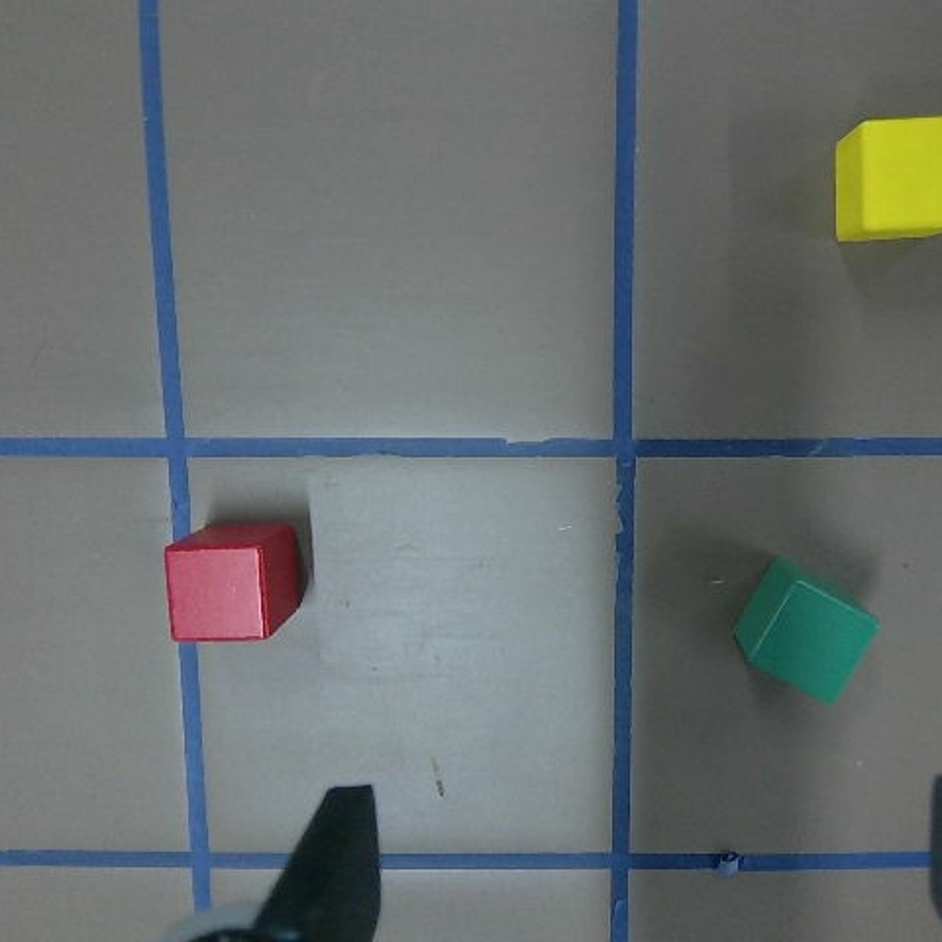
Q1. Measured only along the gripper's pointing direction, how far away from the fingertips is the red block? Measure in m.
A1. 0.277

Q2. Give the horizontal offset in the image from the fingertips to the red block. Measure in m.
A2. 0.181 to the left

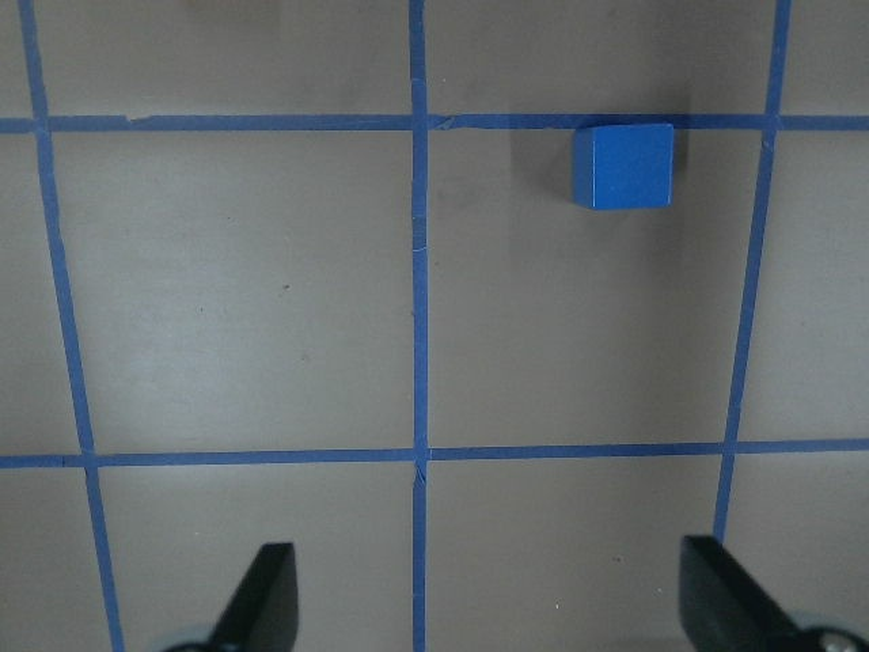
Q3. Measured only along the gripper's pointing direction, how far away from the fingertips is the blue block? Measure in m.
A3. 0.237

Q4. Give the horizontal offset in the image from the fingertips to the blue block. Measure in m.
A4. 0.099 to the right

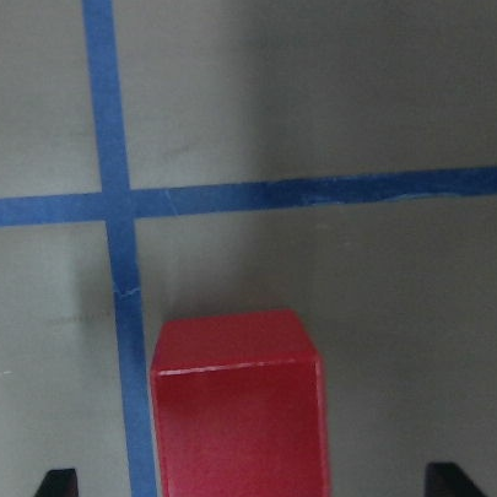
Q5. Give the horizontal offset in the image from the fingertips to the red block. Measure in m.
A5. 0.003 to the left

